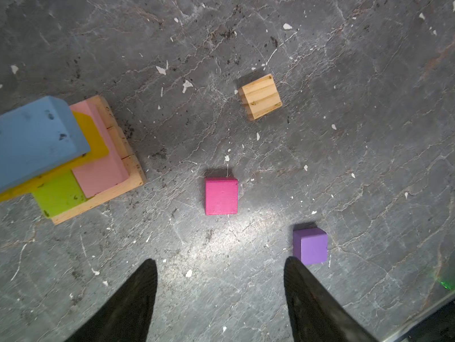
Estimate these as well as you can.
Would the tan cube located at column 260, row 96 make it through a 19 millimeters-wide passage?
no
If you stretched a string from the purple cube located at column 311, row 238 straight to the pink block located at column 222, row 188, how long would it be?
about 105 millimeters
teleop here, will the purple cube located at column 311, row 238 fit between the pads at 70 millimeters open?
yes
